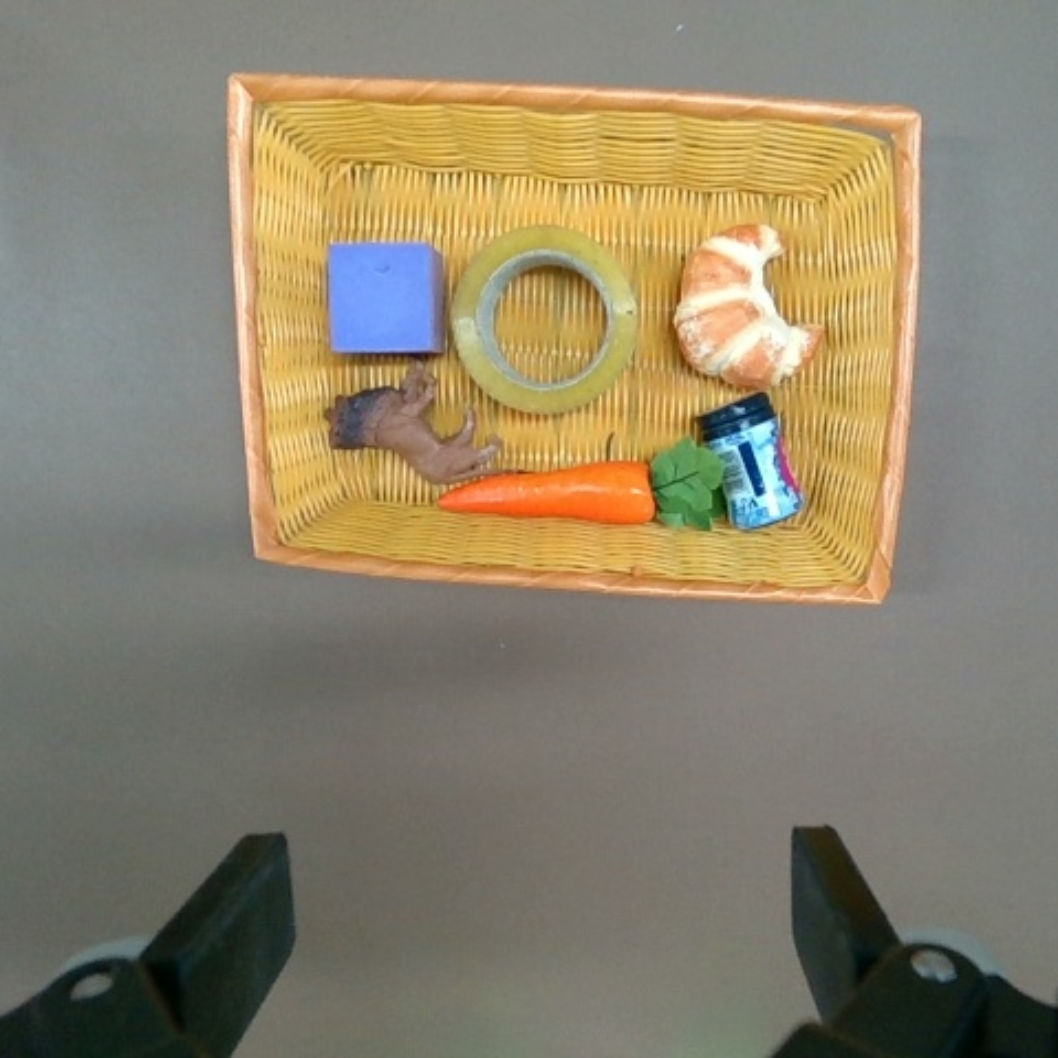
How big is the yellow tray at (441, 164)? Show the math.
True size ~ 39.1 cm
Edge pixels: (238, 322), (912, 355)
Size in pixels = sqrt((912 - 238)**2 + (355 - 322)**2) = 675 px
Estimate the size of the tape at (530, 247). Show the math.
True size ~ 10.9 cm
Edge pixels: (515, 230), (573, 405)
Size in pixels = sqrt((573 - 515)**2 + (405 - 230)**2) = 184 px
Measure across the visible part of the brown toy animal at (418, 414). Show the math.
True size ~ 5.5 cm
Edge pixels: (403, 458), (432, 376)
Size in pixels = sqrt((432 - 403)**2 + (458 - 376)**2) = 87 px
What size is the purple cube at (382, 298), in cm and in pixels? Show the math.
True size ~ 6.6 cm
Edge pixels: (329, 298), (444, 298)
Size in pixels = 444 - 329 = 115 px
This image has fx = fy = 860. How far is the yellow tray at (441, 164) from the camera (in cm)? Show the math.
Distance from the camera = focal length * true size / size in pixels = 860 * 39.1 / 675 = 49.8 cm
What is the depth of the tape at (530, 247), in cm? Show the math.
Distance from the camera = focal length * true size / size in pixels = 860 * 10.9 / 184 = 50.9 cm
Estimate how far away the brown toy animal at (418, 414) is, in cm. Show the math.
Distance from the camera = focal length * true size / size in pixels = 860 * 5.5 / 87 = 54.4 cm
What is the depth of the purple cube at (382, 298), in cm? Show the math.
Distance from the camera = focal length * true size / size in pixels = 860 * 6.6 / 115 = 49.4 cm
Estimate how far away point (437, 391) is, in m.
0.562
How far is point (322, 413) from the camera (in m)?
0.558
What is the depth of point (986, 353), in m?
0.549
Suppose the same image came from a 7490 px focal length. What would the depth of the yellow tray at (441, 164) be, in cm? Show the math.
Distance from the camera = focal length * true size / size in pixels = 7490 * 39.1 / 675 = 433.9 cm
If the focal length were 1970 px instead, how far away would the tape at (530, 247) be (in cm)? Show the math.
Distance from the camera = focal length * true size / size in pixels = 1970 * 10.9 / 184 = 116.7 cm
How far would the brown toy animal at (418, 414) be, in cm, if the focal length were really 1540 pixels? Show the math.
Distance from the camera = focal length * true size / size in pixels = 1540 * 5.5 / 87 = 97.4 cm
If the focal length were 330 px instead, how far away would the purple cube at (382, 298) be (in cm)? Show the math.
Distance from the camera = focal length * true size / size in pixels = 330 * 6.6 / 115 = 18.9 cm
